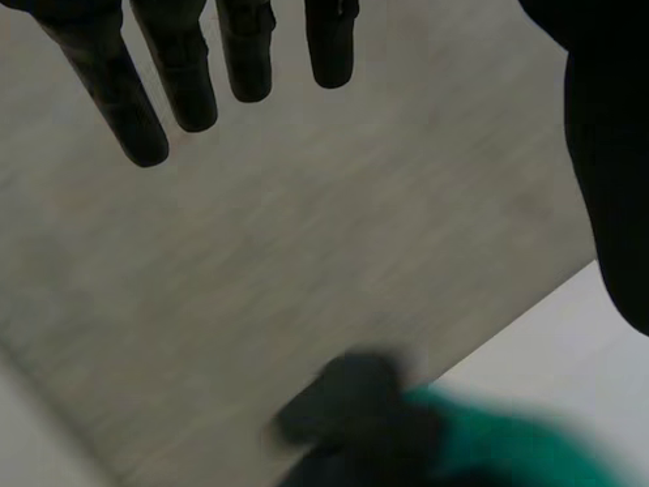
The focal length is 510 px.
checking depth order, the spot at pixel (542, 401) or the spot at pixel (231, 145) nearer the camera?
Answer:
The spot at pixel (542, 401)
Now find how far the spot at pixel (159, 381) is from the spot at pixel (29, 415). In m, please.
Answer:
0.132 m
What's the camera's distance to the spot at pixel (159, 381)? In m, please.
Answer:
0.591 m
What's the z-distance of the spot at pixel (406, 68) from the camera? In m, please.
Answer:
0.594 m
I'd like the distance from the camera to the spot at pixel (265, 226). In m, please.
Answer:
0.591 m
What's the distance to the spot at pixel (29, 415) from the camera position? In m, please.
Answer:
0.533 m
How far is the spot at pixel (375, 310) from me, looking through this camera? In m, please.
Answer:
0.603 m
